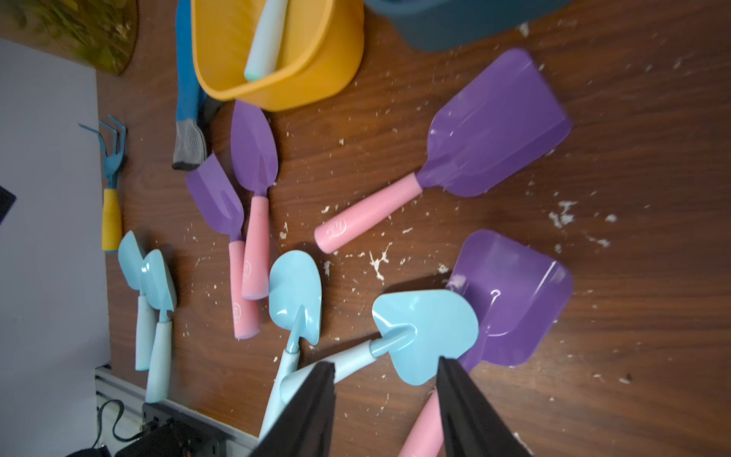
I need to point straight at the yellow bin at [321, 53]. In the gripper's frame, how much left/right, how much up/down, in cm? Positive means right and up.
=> [-4.1, 11.2]
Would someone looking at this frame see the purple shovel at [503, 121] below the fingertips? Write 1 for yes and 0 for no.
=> 0
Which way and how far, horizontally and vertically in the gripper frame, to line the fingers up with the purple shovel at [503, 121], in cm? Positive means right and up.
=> [9.0, 7.1]
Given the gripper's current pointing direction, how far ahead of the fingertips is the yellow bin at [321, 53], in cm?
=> 16.2
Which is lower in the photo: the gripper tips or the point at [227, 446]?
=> the point at [227, 446]
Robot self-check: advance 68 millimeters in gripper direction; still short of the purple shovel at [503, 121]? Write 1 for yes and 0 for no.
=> 1
